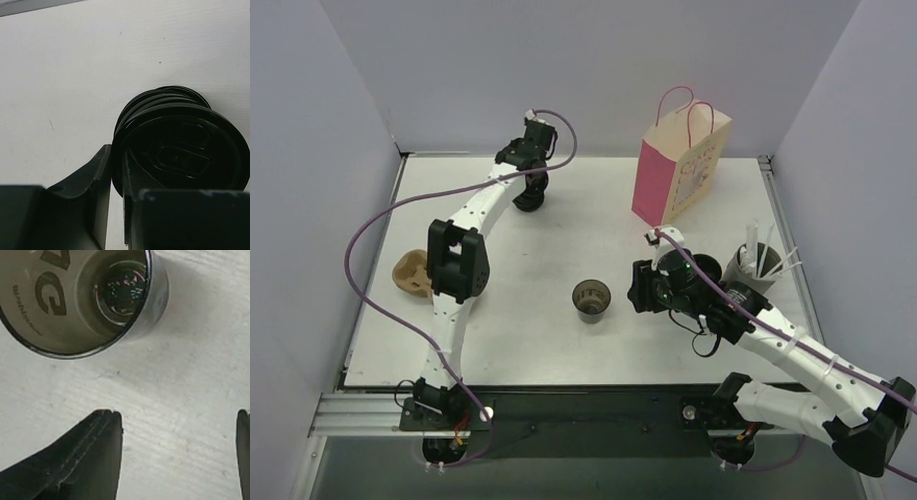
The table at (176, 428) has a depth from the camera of 32.6 cm.
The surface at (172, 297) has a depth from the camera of 32.4 cm.
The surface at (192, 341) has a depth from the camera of 32.0 cm.
